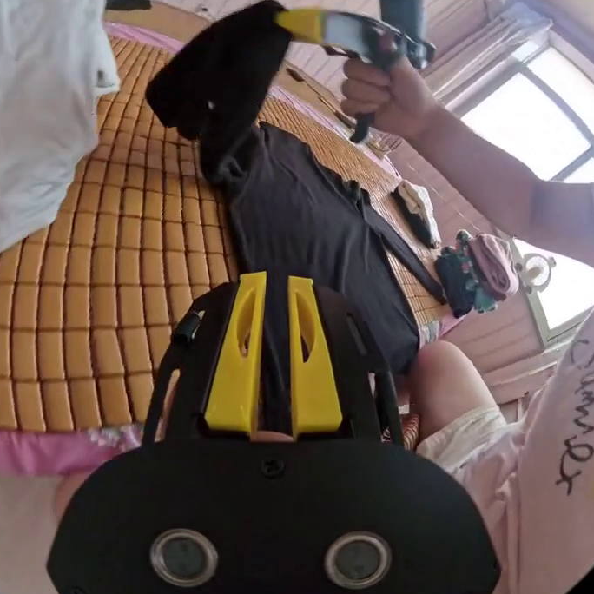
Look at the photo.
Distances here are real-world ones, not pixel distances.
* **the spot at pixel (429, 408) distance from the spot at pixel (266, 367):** 46.3 centimeters
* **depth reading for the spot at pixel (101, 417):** 15.9 centimeters
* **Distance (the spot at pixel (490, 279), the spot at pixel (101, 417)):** 120.9 centimeters
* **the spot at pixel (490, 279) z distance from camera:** 84.6 centimeters
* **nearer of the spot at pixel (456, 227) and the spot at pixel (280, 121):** the spot at pixel (280, 121)
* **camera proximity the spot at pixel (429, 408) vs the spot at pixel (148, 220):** the spot at pixel (148, 220)
